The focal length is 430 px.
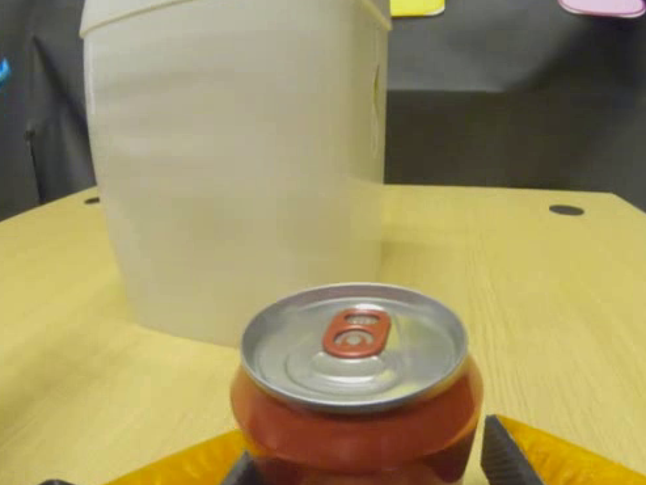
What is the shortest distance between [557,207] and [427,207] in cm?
20.2

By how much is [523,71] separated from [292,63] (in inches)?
23.12

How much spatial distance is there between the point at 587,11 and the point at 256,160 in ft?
2.262

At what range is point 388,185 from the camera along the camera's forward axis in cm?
76.4

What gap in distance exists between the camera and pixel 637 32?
1.598 feet

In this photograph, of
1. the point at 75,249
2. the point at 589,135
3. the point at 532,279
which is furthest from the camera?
the point at 589,135

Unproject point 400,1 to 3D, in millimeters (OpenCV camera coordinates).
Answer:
(125, -507, 643)

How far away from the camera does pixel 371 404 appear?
0.084m

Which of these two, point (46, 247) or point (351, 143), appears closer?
point (351, 143)

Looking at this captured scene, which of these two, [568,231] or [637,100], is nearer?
[568,231]

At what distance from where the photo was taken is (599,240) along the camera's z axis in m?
0.413

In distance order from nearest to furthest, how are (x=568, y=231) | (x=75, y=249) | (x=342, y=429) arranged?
(x=342, y=429), (x=568, y=231), (x=75, y=249)

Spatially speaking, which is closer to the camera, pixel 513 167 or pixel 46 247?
pixel 46 247

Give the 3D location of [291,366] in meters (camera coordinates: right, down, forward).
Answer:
(-0.009, 0.035, 0.100)

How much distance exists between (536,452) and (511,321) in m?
0.191

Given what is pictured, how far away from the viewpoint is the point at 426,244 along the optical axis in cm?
45.5

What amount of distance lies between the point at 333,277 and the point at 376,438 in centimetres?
18.2

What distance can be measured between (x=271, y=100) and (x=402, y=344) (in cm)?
16.7

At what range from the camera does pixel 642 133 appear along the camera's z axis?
0.560 metres

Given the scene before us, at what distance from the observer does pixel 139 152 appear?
240 millimetres

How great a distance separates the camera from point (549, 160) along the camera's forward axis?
65.2 cm

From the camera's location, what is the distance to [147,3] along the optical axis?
0.196 metres

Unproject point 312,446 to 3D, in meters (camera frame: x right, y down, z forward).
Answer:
(-0.004, 0.053, 0.086)
